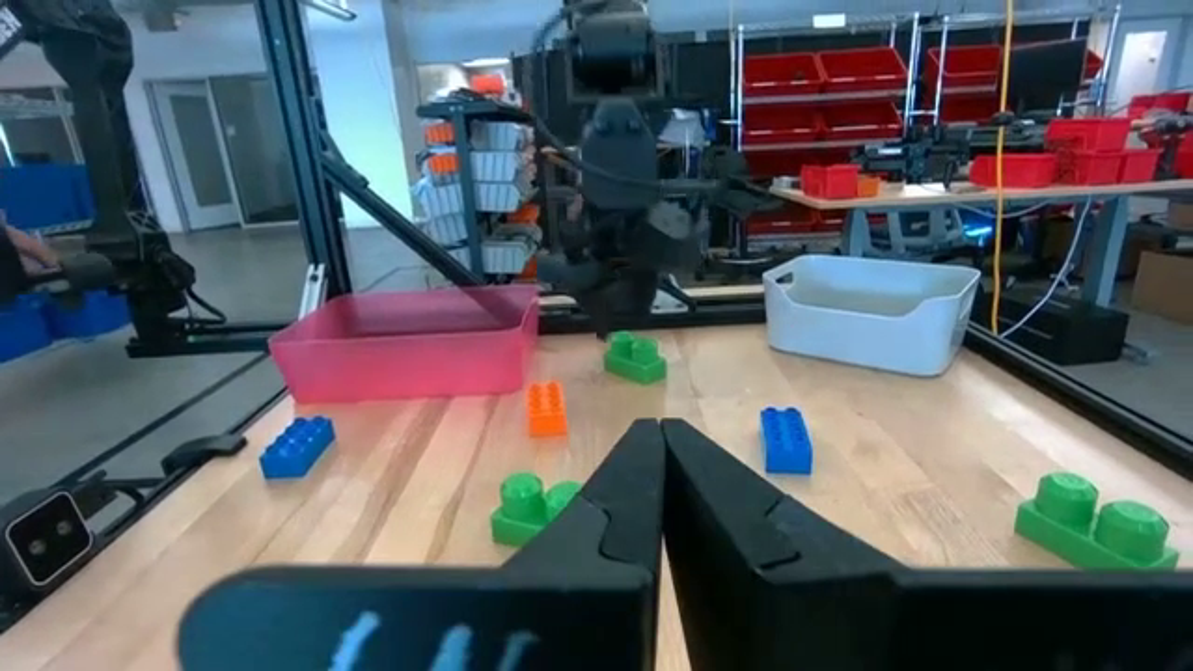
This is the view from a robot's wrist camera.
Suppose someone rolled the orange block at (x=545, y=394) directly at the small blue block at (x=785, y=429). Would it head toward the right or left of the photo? right
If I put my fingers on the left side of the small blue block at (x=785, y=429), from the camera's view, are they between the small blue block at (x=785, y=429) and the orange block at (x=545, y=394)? yes
